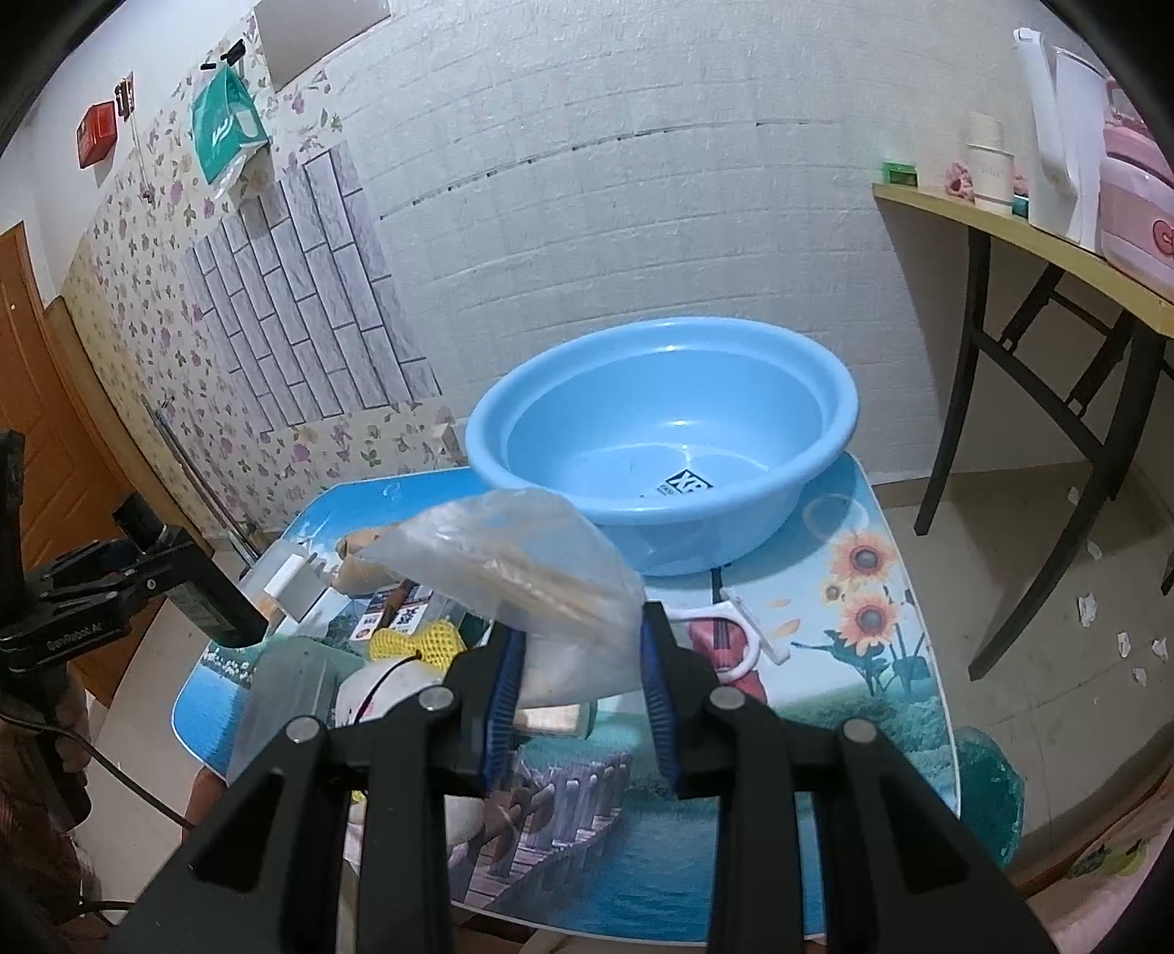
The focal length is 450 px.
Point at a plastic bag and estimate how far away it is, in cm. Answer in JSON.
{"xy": [519, 558], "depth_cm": 10.8}
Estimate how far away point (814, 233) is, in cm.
57.6
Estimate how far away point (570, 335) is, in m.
0.781
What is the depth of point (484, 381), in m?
0.867
